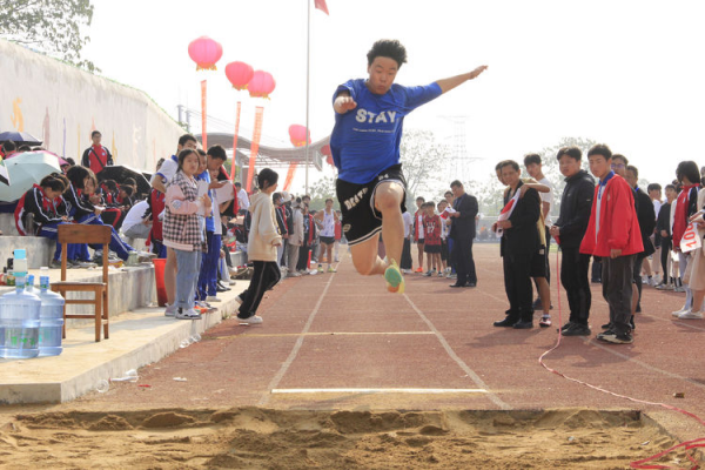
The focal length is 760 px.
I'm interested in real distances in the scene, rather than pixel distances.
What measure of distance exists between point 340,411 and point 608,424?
1.41 meters

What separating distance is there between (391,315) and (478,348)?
10.1ft

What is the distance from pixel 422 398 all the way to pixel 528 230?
13.6 ft

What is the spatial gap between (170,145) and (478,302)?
26.4 meters

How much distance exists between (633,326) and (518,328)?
1175mm

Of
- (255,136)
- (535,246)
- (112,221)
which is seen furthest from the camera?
(255,136)

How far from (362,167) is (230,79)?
2162 centimetres

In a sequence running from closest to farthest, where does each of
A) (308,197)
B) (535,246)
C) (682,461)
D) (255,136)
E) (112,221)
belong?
(682,461)
(535,246)
(112,221)
(308,197)
(255,136)

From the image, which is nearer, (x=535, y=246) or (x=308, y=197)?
(x=535, y=246)

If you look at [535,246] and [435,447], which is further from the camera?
[535,246]

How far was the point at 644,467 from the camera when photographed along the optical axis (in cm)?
316

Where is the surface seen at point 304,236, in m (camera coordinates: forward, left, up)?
(20.08, 1.26, -0.05)

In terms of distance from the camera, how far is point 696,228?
888cm

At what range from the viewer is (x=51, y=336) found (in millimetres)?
5492

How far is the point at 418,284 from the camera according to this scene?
16.1 meters

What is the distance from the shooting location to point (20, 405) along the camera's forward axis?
433 cm

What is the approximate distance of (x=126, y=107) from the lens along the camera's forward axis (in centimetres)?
2752

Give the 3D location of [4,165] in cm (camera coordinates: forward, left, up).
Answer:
(1009, 462, 93)

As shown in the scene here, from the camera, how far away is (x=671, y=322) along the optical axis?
29.1 feet

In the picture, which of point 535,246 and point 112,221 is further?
point 112,221

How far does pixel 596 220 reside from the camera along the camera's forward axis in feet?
23.6

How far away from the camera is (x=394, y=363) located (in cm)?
598

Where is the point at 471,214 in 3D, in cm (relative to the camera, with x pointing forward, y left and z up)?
(1555, -244, 42)
